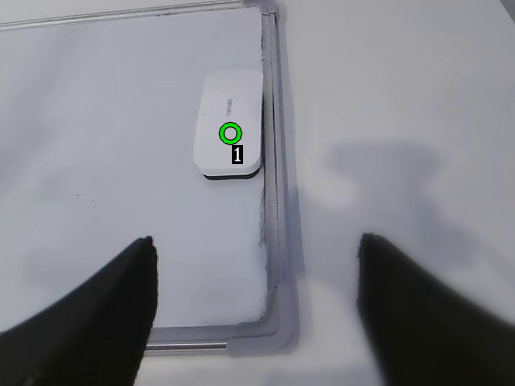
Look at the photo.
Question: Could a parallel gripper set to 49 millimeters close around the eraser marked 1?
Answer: No

